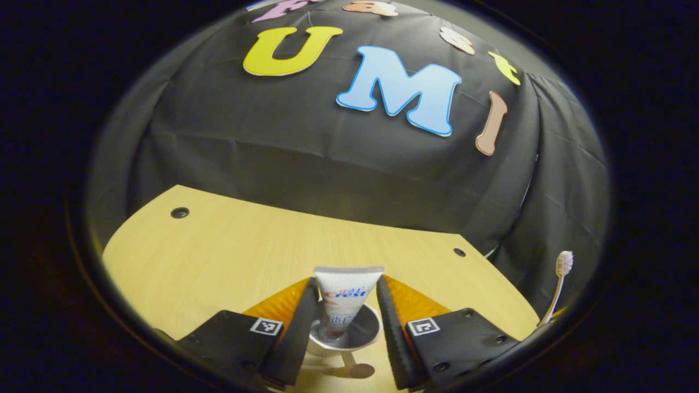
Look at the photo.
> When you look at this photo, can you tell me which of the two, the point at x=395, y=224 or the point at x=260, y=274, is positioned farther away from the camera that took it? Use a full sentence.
Between the point at x=395, y=224 and the point at x=260, y=274, the more distant from the lens is the point at x=395, y=224.
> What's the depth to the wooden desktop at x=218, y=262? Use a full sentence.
Relative to the camera, the wooden desktop at x=218, y=262 sits at a depth of 320 mm.
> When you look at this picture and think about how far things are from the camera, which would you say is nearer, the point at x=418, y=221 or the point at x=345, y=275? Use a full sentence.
Of the point at x=418, y=221 and the point at x=345, y=275, nearest the camera position is the point at x=345, y=275.
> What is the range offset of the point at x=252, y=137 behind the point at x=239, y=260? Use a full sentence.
The camera's distance to the point at x=252, y=137 is greater than its distance to the point at x=239, y=260 by 149 mm.
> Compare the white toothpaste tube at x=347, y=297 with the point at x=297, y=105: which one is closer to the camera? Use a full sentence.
Of the white toothpaste tube at x=347, y=297 and the point at x=297, y=105, the lower depth value goes to the white toothpaste tube at x=347, y=297.
